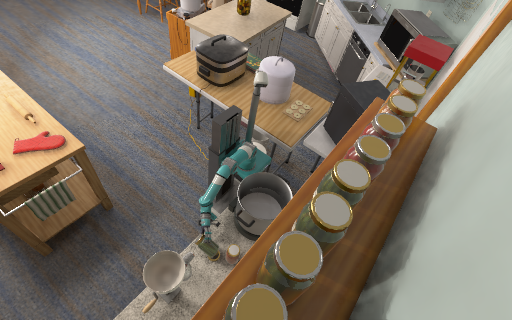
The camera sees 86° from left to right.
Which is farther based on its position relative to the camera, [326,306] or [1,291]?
[1,291]

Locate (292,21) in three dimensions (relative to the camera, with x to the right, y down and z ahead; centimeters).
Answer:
(70.6, -267.9, 528.7)

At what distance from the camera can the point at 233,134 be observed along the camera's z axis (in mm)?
2024

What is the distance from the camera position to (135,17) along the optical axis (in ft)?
16.106

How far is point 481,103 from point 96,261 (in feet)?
8.807

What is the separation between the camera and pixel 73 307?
2072 mm

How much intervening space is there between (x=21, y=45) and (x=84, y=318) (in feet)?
13.162

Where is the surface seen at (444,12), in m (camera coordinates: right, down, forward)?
(2.176, -1.703, 3.155)

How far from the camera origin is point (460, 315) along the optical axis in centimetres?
26.2

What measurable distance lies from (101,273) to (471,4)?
4.378m

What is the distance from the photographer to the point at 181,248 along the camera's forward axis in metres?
2.465

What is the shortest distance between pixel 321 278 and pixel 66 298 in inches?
92.35

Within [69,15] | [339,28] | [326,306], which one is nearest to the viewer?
[326,306]

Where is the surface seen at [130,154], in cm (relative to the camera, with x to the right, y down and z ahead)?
(-139.0, -6.1, 302.7)

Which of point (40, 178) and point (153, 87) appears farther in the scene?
point (153, 87)

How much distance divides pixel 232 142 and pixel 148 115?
1837mm

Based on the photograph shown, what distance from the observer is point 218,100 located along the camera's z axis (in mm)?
2410

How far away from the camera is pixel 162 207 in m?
2.687

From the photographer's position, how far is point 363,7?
4.424 metres

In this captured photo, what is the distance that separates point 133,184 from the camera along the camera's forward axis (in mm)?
2800

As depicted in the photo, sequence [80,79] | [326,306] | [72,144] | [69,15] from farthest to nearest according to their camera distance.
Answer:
[69,15] > [80,79] > [72,144] > [326,306]

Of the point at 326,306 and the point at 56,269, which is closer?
the point at 326,306

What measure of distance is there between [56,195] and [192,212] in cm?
114.5
